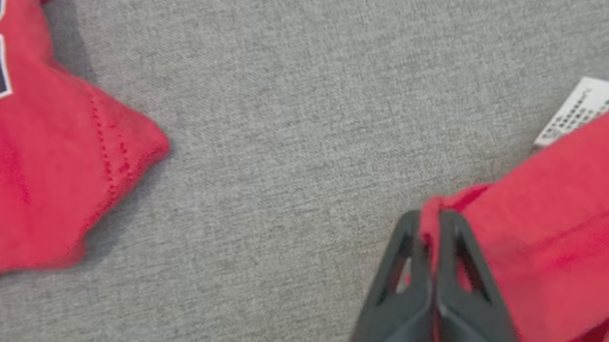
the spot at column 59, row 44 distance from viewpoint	19.0 centimeters.
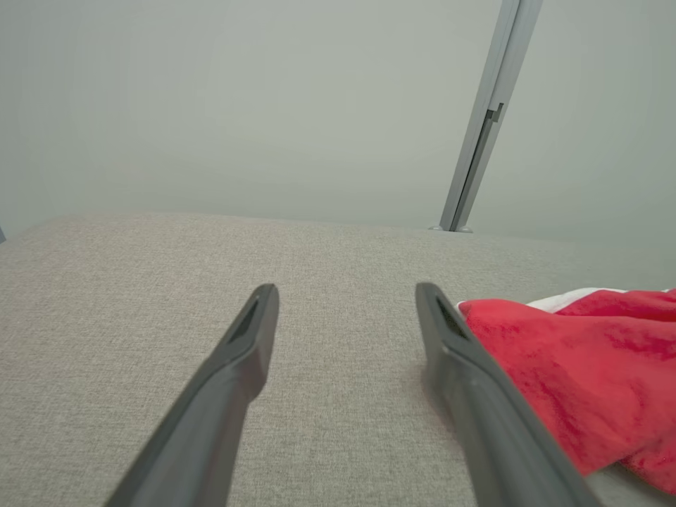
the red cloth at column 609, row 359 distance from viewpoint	20.7 centimeters.
